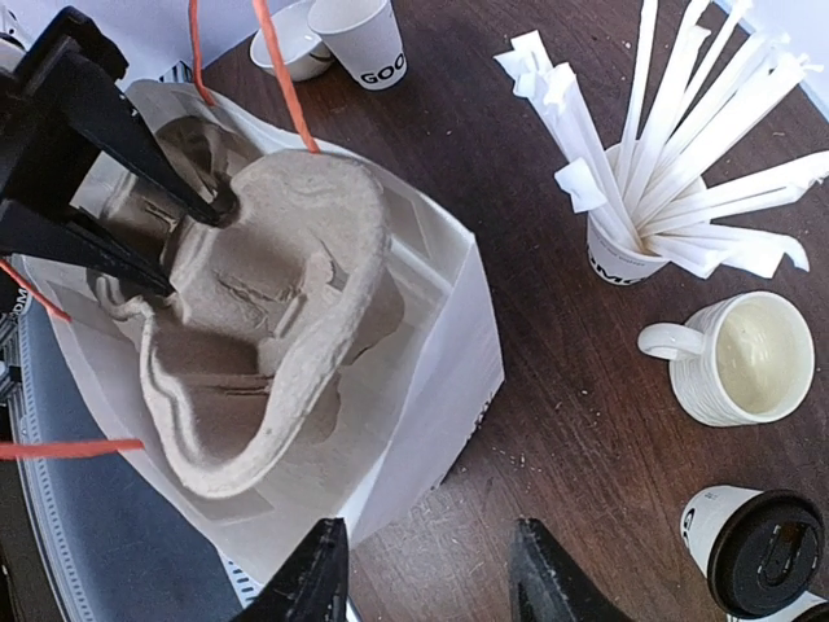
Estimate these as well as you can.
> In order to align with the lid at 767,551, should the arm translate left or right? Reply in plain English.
Aligning the TCP with the lid at 767,551 requires a shift to the right.
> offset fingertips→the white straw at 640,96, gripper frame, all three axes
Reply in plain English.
Getting the fingertips onto the white straw at 640,96 requires moving 13.2 cm to the right, 11.5 cm up and 19.6 cm forward.
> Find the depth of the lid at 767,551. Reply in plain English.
From the lens, the lid at 767,551 is about 17.7 cm away.
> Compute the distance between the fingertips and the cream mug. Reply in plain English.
Right now, the cream mug is 34.5 cm from the gripper tips.
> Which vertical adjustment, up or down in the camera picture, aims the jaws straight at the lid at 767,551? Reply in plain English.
Pointing the TCP at the lid at 767,551 means moving it in the image down.
